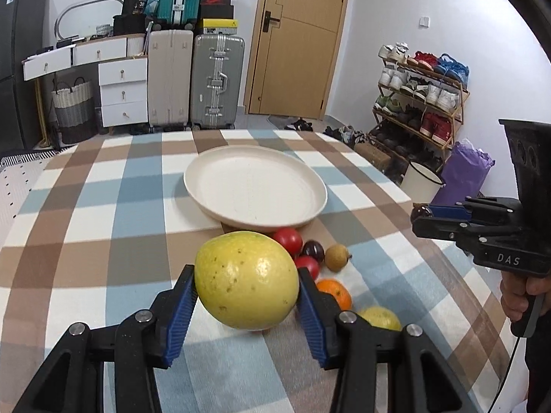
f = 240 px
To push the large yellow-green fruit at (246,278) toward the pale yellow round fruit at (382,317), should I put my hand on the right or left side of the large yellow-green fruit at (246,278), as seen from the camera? left
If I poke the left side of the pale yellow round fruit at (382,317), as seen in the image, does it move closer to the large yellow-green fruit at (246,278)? no
